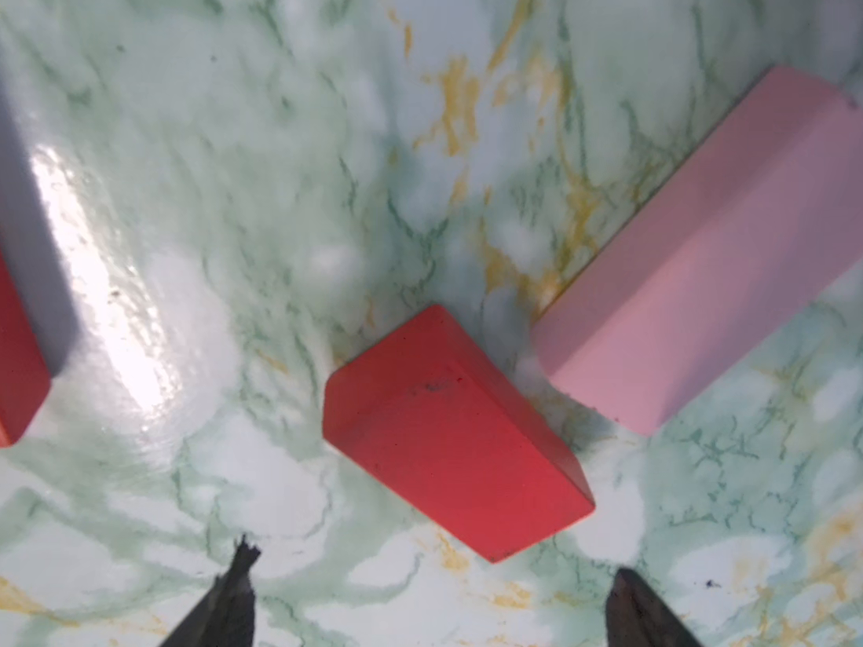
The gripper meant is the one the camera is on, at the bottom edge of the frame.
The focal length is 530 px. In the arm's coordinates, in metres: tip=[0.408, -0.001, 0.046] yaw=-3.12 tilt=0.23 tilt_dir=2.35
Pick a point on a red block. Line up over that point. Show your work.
Red block: at (449, 434)
Where the gripper would land: (406, 498)
Offset right in the image: about 0.008 m
Offset up in the image: about 0.018 m
Image right, in the arm's axes = (cos(yaw), sin(yaw)) = (cos(-3.12), sin(-3.12)) = (-1.000, -0.022)
Image up, in the arm's axes = (-sin(yaw), cos(yaw)) = (0.022, -1.000)
Move = offset right * image right + offset up * image up = 0.008 * (-1.000, -0.022) + 0.018 * (0.022, -1.000) = (-0.008, -0.018) m
Goal = tip + move = (0.408, -0.001) + (-0.008, -0.018) = (0.400, -0.019) m
Length of the move = sqrt((-0.008)^2 + (-0.018)^2) = 0.01970 m
Already lined up (within 0.02 m)? 0.01970 < 0.02, so yes
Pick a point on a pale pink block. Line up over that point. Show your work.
Pale pink block: at (719, 248)
Where the gripper would land: (406, 498)
Offset right in the image: about 0.050 m
Offset up in the image: about 0.054 m
Image right, in the arm's axes = (cos(yaw), sin(yaw)) = (cos(-3.12), sin(-3.12)) = (-1.000, -0.022)
Image up, in the arm's axes = (-sin(yaw), cos(yaw)) = (0.022, -1.000)
Move = offset right * image right + offset up * image up = 0.050 * (-1.000, -0.022) + 0.054 * (0.022, -1.000) = (-0.049, -0.055) m
Goal = tip + move = (0.408, -0.001) + (-0.049, -0.055) = (0.359, -0.056) m
Length of the move = sqrt((-0.049)^2 + (-0.055)^2) = 0.074 m
Already lined up (within 0.02 m)? 0.074 >= 0.02, so no
